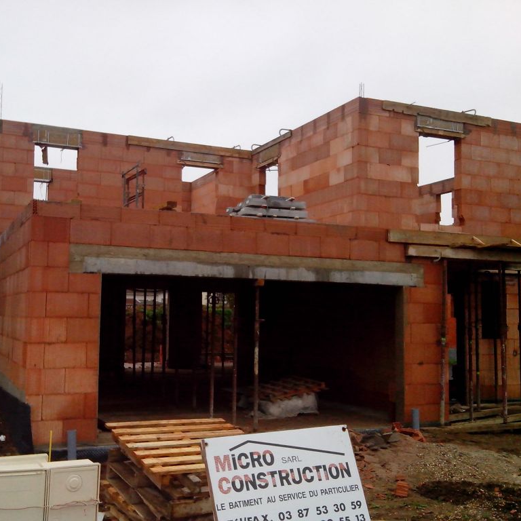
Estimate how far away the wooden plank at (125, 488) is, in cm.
613.3
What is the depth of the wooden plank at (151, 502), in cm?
556.2
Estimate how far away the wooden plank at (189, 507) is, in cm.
536.7
